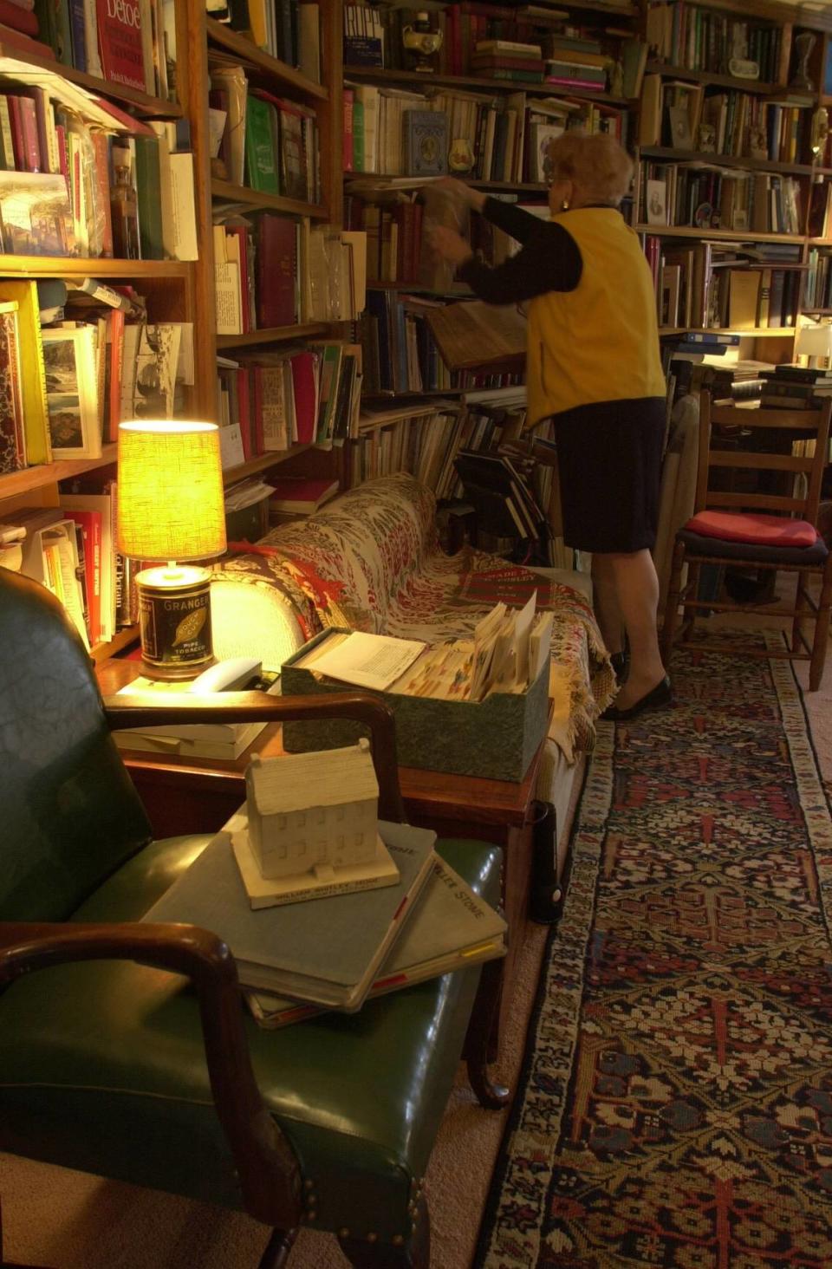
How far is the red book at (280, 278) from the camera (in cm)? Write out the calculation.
Edge pixels: (277, 215), (276, 328)
Actual size ≈ 28.1 cm
Size in the image = √((277 - 276)² + (328 - 215)²) = 113 px
Focal length ≈ 1070 px
Distance from the camera = focal length · actual size / size in the image = 1070 · 28.1 / 113 = 266.1 cm
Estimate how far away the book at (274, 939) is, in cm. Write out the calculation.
Edge pixels: (143, 915), (409, 915)
Actual size ≈ 29.4 cm
Size in the image = 409 - 143 = 266 px
Distance from the camera = focal length · actual size / size in the image = 1070 · 29.4 / 266 = 118.3 cm
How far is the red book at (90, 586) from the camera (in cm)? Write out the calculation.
Edge pixels: (76, 510), (100, 641)
Actual size ≈ 23.3 cm
Size in the image = √((100 - 76)² + (641 - 510)²) = 133 px
Distance from the camera = focal length · actual size / size in the image = 1070 · 23.3 / 133 = 187.5 cm
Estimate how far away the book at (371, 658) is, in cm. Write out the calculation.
Edge pixels: (302, 666), (425, 645)
Actual size ≈ 19.9 cm
Size in the image = √((425 - 302)² + (666 - 645)²) = 125 px
Distance from the camera = focal length · actual size / size in the image = 1070 · 19.9 / 125 = 170.3 cm
